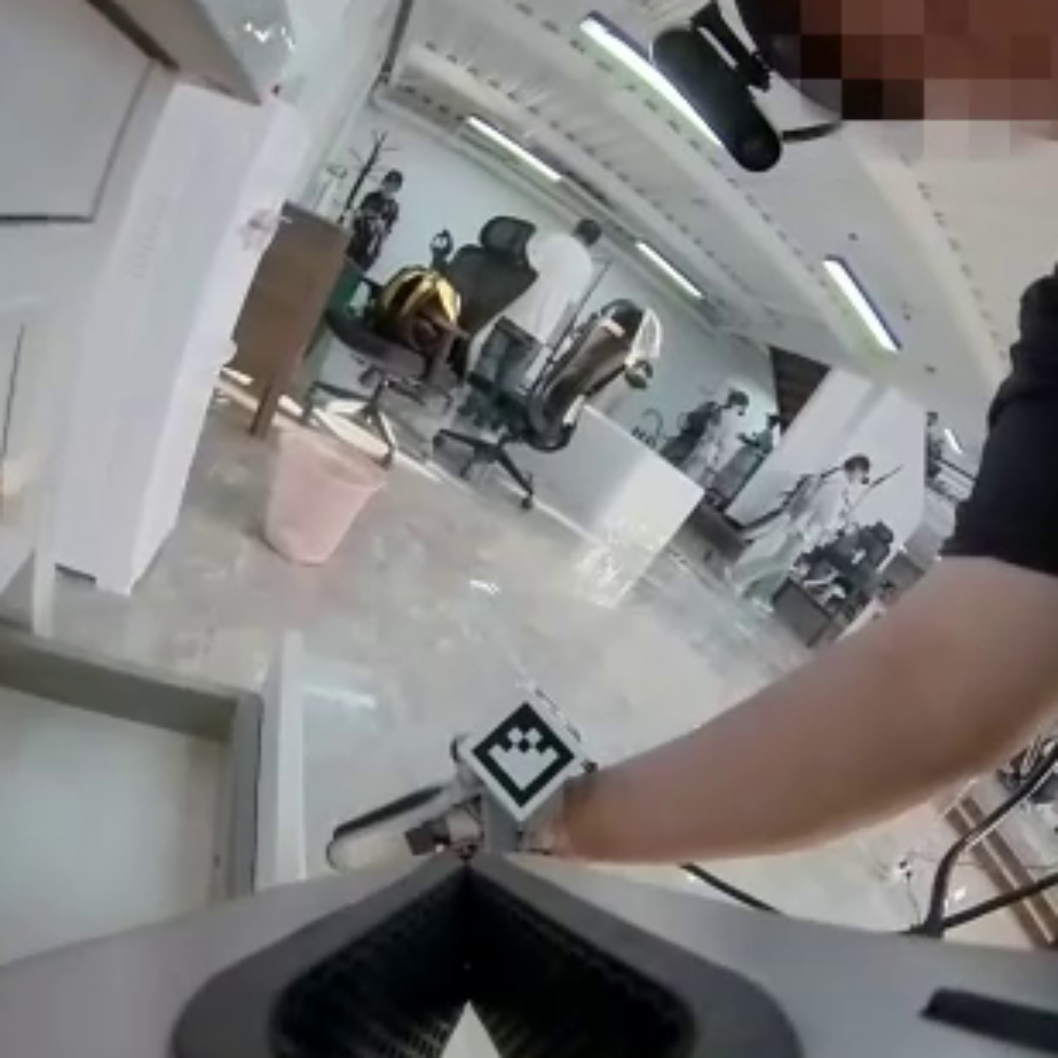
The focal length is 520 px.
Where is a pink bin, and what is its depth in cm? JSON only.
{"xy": [317, 482], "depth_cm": 117.8}
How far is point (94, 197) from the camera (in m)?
0.19
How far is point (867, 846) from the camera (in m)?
1.72
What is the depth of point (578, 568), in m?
2.44
